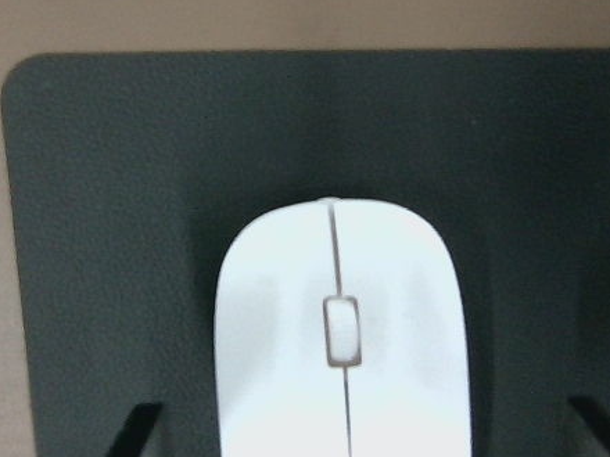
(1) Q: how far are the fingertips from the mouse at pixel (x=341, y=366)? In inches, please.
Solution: 0.7
